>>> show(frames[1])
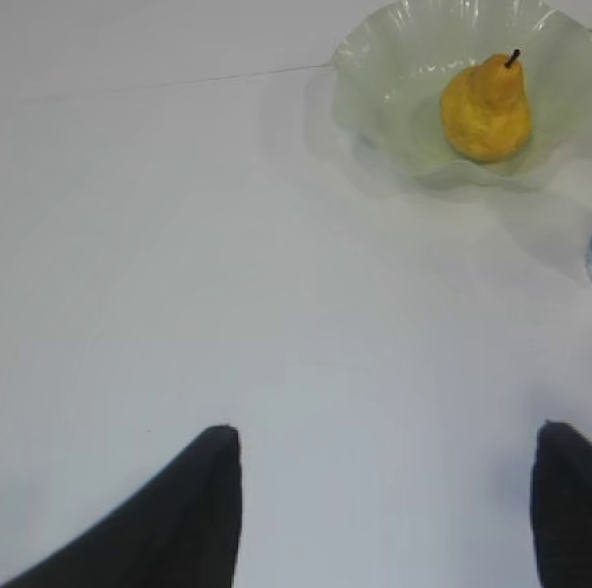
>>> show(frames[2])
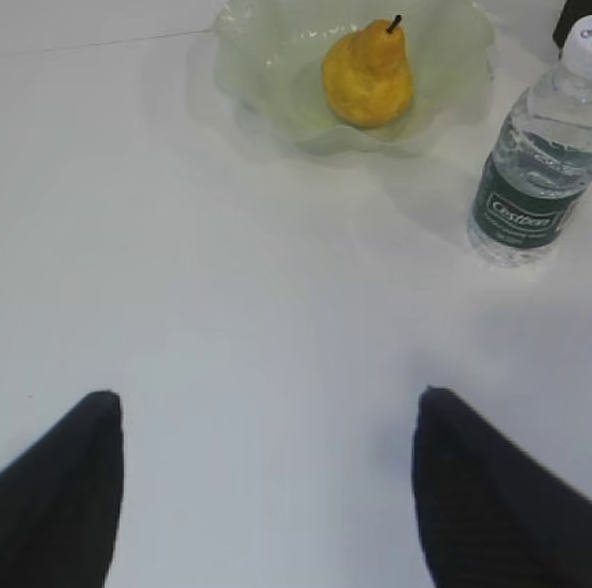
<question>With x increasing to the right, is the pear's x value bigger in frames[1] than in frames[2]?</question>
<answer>yes</answer>
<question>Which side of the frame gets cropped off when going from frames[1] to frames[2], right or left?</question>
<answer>left</answer>
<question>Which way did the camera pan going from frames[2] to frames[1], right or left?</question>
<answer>left</answer>
